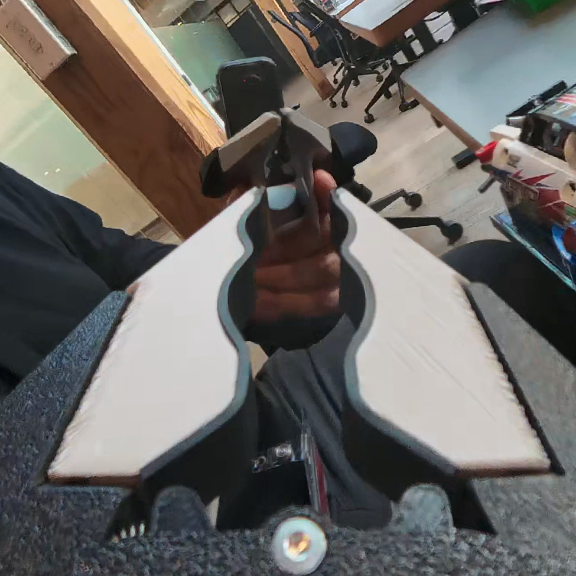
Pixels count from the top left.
[request] Camera distance of point (x=199, y=246)?
[reply] 10.8 centimeters from the camera.
[request] Guess how far point (x=252, y=485) is from the lens.
[reply] Looks like 35.3 centimeters.
[request] I need the actual distance from point (x=252, y=485) to point (x=117, y=192), not the on-screen one.
[reply] Straight line: 344.5 centimeters.
[request] quick check: point (x=48, y=365) or point (x=131, y=270) closer to cam?
[reply] Going with point (x=48, y=365).
[request] Can you tell how far point (x=117, y=192) is from the camera?
[reply] 346.0 centimeters from the camera.
[request] Of point (x=113, y=345) and point (x=471, y=7), which lies nearer to the camera?
[reply] The closer one is point (x=113, y=345).
